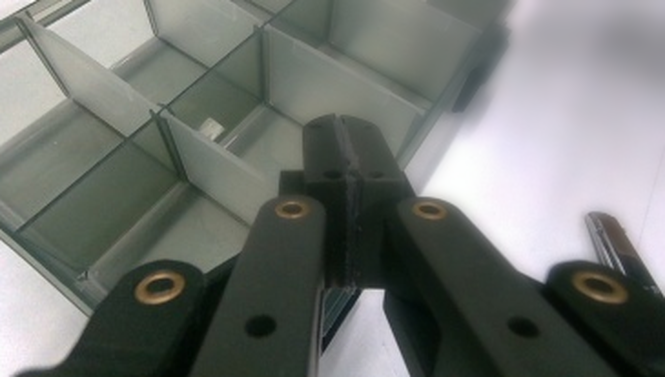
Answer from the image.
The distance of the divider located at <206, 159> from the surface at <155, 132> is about 1.8cm.
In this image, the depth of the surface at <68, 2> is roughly 13.7cm.
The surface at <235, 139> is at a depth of 15.9cm.
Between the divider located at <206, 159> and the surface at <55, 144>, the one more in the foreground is the divider located at <206, 159>.
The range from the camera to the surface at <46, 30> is 12.2cm.
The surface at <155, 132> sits 11.7cm from the camera.
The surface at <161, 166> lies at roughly 13.0cm from the camera.
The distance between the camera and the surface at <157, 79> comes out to 17.0cm.
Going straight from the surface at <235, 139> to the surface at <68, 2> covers 7.7cm.
